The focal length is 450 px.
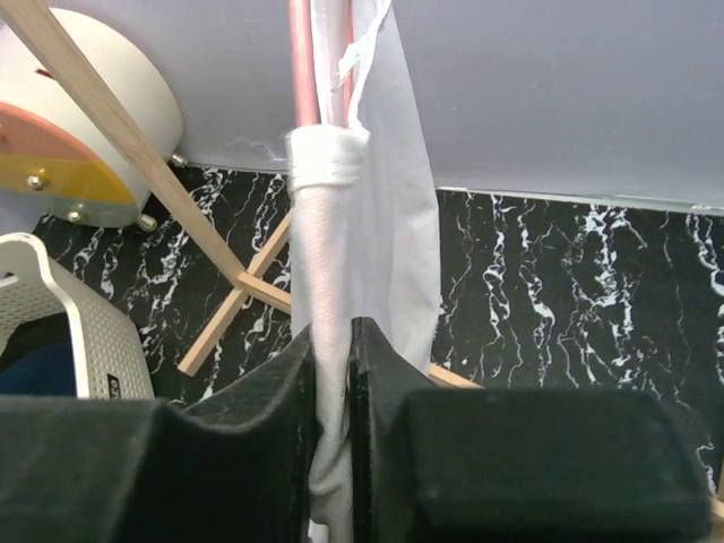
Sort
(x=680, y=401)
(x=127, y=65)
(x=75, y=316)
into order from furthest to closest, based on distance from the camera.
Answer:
(x=127, y=65)
(x=680, y=401)
(x=75, y=316)

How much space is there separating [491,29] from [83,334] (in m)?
0.520

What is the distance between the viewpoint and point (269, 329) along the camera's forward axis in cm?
58.5

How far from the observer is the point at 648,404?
3.7 centimetres

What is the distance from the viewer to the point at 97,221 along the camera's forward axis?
25.82 inches

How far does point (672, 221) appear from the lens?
1.971ft

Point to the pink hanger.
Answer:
(303, 68)

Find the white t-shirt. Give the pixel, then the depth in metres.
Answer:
(322, 226), 0.119 metres

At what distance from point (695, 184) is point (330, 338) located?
2.223 ft

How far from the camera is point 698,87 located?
1.574 feet

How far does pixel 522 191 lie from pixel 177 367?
1.757 ft

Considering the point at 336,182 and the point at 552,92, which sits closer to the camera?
the point at 336,182

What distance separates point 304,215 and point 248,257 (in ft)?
1.781

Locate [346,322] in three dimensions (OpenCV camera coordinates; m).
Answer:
(-0.004, 0.013, 0.120)

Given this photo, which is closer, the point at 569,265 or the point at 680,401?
the point at 680,401

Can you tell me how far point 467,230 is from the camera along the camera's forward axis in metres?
0.626

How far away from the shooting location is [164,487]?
36mm

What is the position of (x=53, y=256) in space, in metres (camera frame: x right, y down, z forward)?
(-0.477, -0.030, 0.680)

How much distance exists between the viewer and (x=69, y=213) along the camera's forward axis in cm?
64.2
